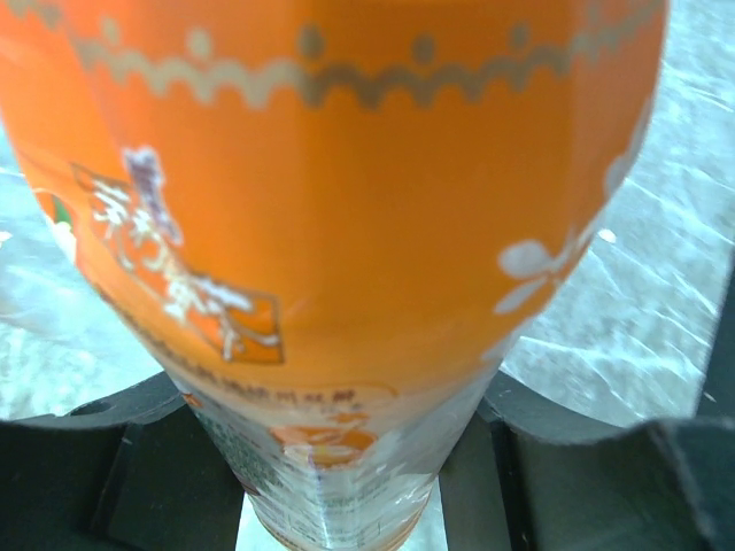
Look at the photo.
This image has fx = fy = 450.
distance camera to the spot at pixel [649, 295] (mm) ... 282
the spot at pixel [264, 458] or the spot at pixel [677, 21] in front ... spot at pixel [264, 458]
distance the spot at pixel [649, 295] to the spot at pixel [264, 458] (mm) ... 285
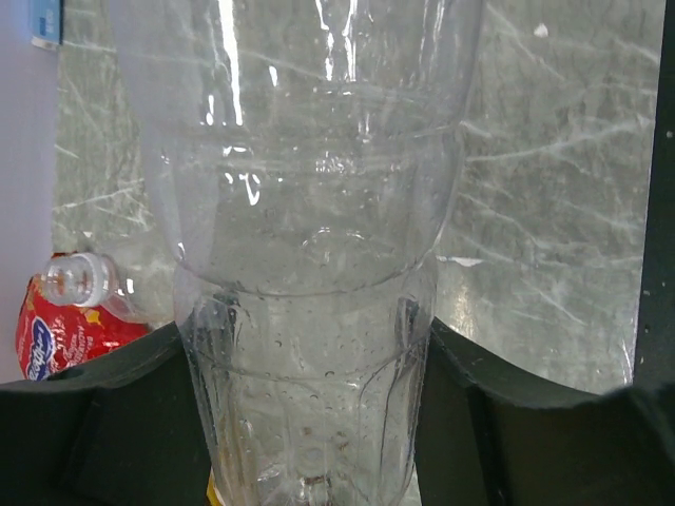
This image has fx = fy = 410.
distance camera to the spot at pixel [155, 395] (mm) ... 85
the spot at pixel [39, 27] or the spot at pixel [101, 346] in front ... spot at pixel [101, 346]
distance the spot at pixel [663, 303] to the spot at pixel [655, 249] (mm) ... 36
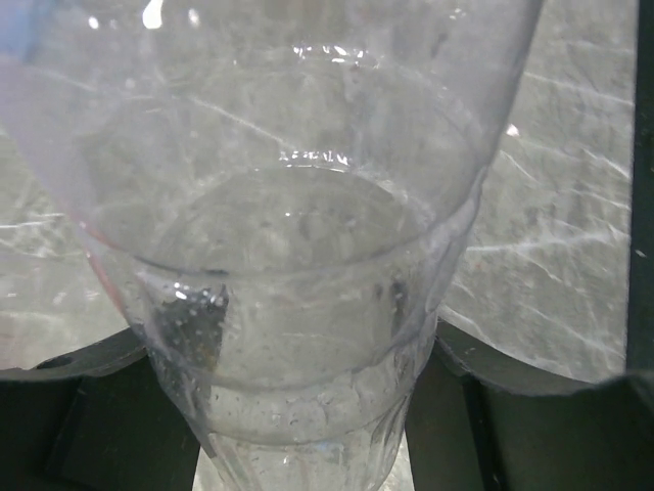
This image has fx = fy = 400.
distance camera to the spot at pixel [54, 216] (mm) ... 424
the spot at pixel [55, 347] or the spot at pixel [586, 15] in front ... spot at pixel [586, 15]
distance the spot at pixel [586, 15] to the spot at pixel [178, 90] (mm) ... 383
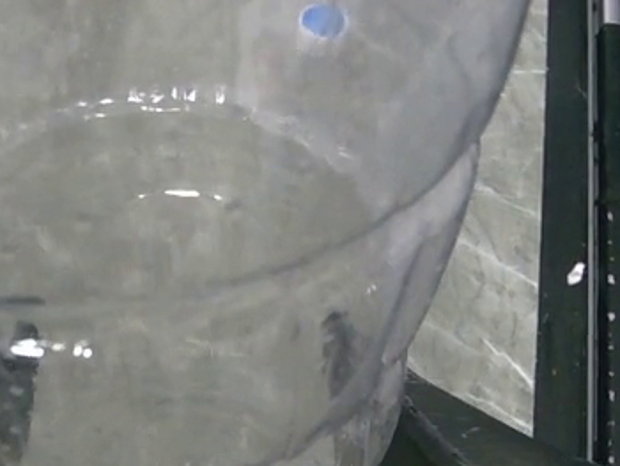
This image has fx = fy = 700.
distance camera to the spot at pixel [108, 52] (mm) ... 387
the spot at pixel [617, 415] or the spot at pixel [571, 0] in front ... spot at pixel [617, 415]
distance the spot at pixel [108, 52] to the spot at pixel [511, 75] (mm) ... 236
